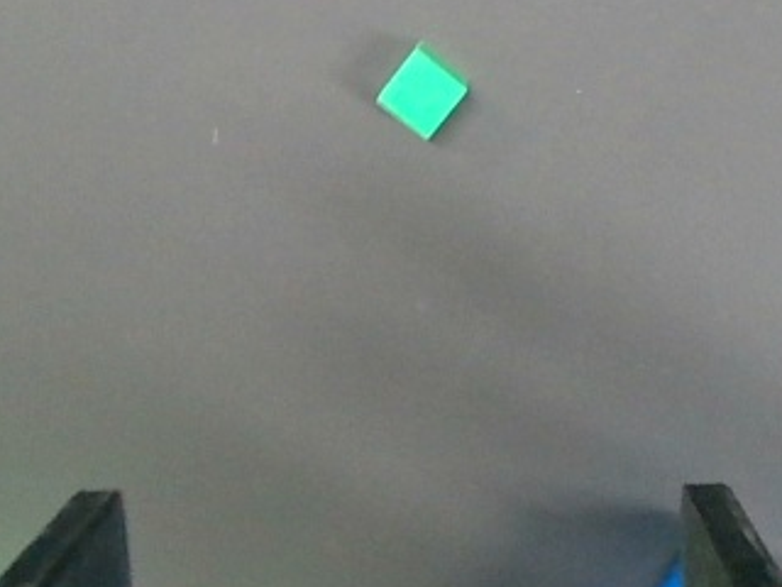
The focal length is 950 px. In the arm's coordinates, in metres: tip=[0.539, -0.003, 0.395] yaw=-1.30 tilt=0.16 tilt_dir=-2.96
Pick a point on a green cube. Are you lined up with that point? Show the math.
Green cube: at (423, 94)
Where the gripper would land: (458, 128)
Offset right in the image ≈ -0.019 m
Offset up in the image ≈ 0.021 m
Image right, in the arm's axes = (cos(yaw), sin(yaw)) = (cos(-1.30), sin(-1.30)) = (0.267, -0.964)
Image up, in the arm's axes = (-sin(yaw), cos(yaw)) = (0.964, 0.267)
Move = offset right * image right + offset up * image up = -0.019 * (0.267, -0.964) + 0.021 * (0.964, 0.267) = (0.015, 0.024) m
Goal = tip + move = (0.539, -0.003) + (0.015, 0.024) = (0.554, 0.021) m
Distance to move = sqrt(0.015^2 + 0.024^2) = 0.028 m
Lined up (within 0.02 m)? 0.028 >= 0.02, so no
